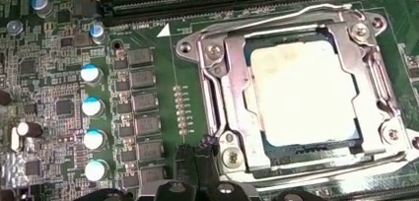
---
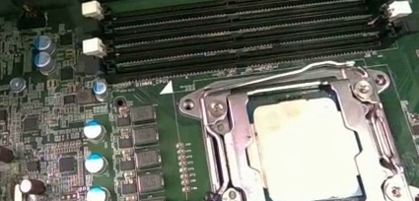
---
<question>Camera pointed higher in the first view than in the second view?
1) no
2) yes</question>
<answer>1</answer>
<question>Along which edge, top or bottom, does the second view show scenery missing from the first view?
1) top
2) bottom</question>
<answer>1</answer>
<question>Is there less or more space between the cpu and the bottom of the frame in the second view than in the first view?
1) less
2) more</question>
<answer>1</answer>
